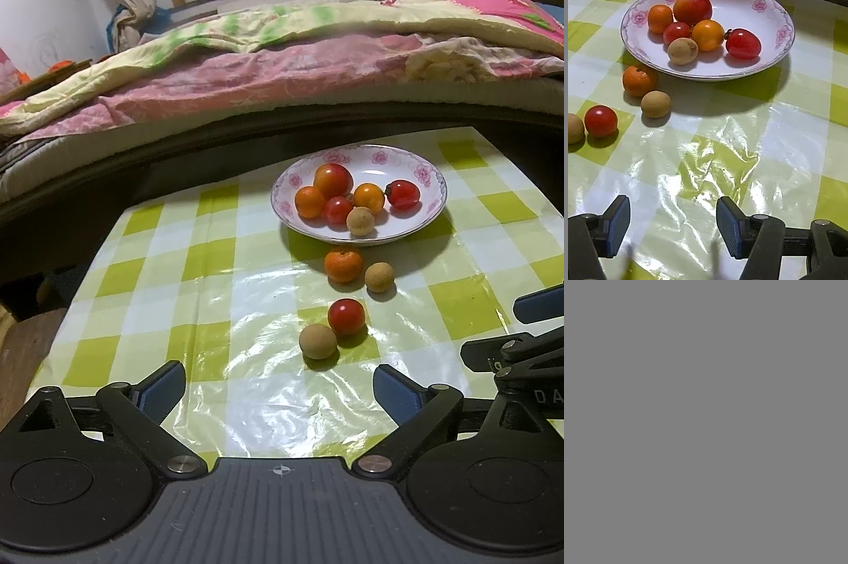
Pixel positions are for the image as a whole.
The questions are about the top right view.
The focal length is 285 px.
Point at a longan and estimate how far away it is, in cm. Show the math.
Position in the image: (656, 104)
Edges: (640, 108), (671, 102)
Span in the image = √((671 − 640)² + (108 − 102)²) = 32 px
Actual span ≈ 2.7 cm
Depth = focal length × actual span ÷ span in the image = 285 × 2.7 ÷ 32 = 24.0 cm
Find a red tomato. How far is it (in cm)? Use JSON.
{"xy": [600, 121], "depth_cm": 22.7}
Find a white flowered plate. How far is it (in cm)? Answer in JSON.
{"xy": [750, 0], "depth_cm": 31.0}
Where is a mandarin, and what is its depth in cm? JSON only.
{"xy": [639, 80], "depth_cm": 24.8}
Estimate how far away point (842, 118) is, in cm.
23.3
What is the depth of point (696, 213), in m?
0.198
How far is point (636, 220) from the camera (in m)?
0.199
